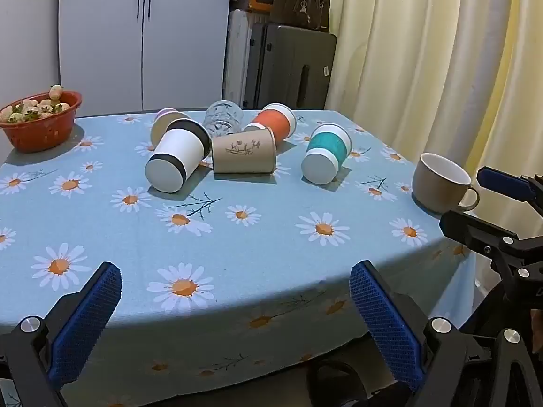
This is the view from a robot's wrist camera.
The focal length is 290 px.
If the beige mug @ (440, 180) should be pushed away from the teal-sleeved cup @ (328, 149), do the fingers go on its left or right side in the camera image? left
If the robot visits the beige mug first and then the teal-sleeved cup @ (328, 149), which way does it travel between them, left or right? left
